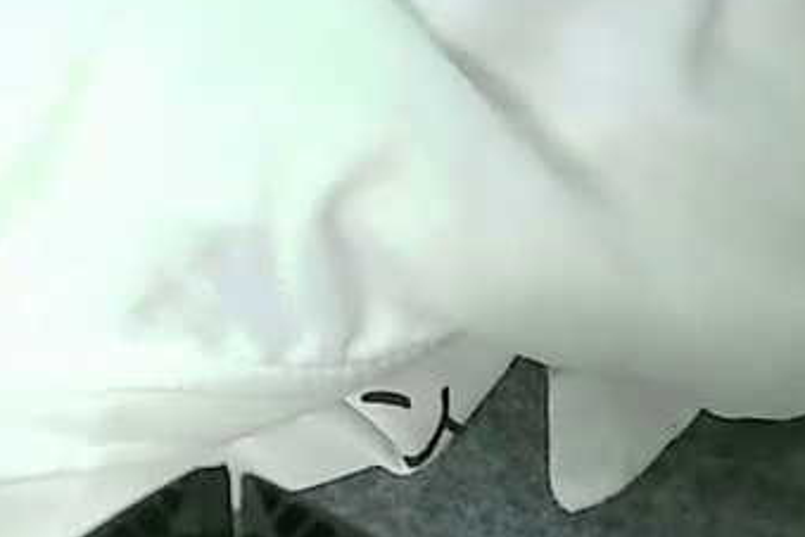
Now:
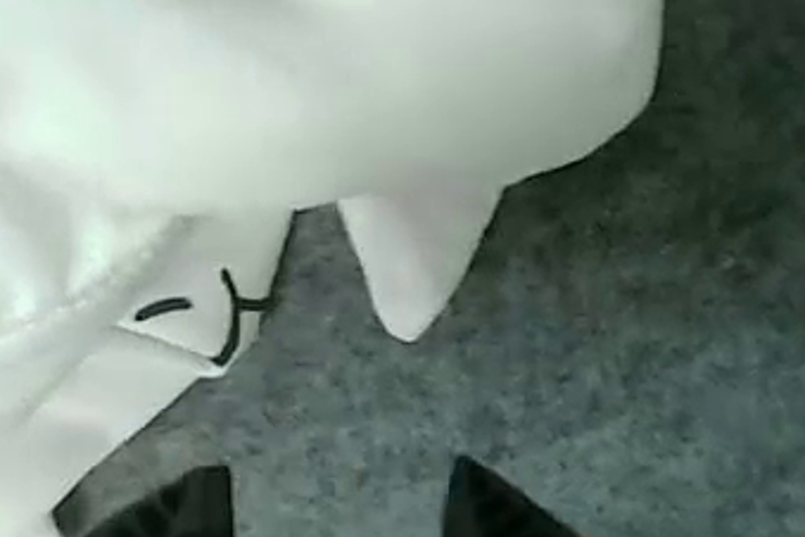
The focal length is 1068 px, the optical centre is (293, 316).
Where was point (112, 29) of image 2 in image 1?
[487, 170]
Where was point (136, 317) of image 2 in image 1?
[363, 397]
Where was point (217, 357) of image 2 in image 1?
[410, 458]
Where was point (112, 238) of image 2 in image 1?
[401, 329]
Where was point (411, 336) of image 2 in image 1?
[573, 507]
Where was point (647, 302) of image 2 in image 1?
out of view
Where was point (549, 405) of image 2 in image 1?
out of view
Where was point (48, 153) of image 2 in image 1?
[388, 242]
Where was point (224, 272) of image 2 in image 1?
[445, 389]
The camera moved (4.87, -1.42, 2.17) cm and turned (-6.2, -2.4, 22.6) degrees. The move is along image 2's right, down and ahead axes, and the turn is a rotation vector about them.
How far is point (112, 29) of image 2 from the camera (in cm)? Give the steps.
In image 1: (487, 170)
Lens distortion: small
Corrected for the turn = (487, 170) rotated by (6.2, 2.4, -22.6) degrees = (441, -24)
Disparity in x = 441 - 112 = 329 px
Pixels from centre = 441 - 293 = 148 px
Depth = (focal length * move right - pixels from centre * move ahead) / disparity = (1068 * 4.87 - 148 * 2.17) / 329 = (5201.16 - 321.16) / 329 = 4880 / 329 = 14.8 cm
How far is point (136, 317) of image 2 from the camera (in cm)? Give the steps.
In image 1: (363, 397)
Lens distortion: small
Corrected for the turn = (363, 397) rotated by (6.2, 2.4, -22.6) degrees = (410, 242)
Disparity in x = 410 - 136 = 274 px
Pixels from centre = 410 - 293 = 117 px
Depth = (focal length * move right - pixels from centre * move ahead) / disparity = (1068 * 4.87 - 117 * 2.17) / 274 = (5201.16 - 253.89) / 274 = 4947.27 / 274 = 18.1 cm
